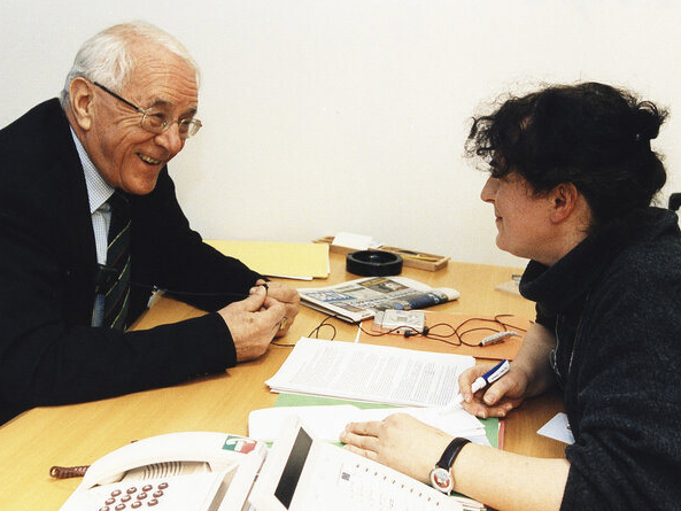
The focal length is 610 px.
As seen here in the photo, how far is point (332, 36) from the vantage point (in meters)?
2.15

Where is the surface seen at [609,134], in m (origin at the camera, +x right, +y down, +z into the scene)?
(0.41, -0.18, 0.92)

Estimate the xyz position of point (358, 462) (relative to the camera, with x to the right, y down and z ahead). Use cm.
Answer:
(3, 28, 83)

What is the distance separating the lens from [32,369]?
109 centimetres

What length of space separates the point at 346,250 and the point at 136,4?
3.75 feet

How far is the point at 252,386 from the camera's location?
1.21 m

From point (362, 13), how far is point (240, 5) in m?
0.43

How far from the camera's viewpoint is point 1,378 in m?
1.09

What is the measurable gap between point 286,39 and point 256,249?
75cm

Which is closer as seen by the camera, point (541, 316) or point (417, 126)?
point (541, 316)

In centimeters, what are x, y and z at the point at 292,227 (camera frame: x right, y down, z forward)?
(-18, -10, 234)

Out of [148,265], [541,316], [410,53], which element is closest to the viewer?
[541,316]

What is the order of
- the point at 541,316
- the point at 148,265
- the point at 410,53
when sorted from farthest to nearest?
the point at 410,53 → the point at 148,265 → the point at 541,316

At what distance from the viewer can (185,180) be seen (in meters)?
2.33

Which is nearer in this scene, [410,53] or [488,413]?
[488,413]

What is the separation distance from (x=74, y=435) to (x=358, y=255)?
117 centimetres

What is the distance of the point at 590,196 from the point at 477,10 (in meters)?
1.31

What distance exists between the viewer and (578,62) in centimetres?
202

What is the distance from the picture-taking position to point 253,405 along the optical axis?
1131mm

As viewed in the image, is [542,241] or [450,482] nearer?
[450,482]

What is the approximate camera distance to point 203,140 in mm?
2282

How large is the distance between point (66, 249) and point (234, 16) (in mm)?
1262

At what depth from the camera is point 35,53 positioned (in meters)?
2.27
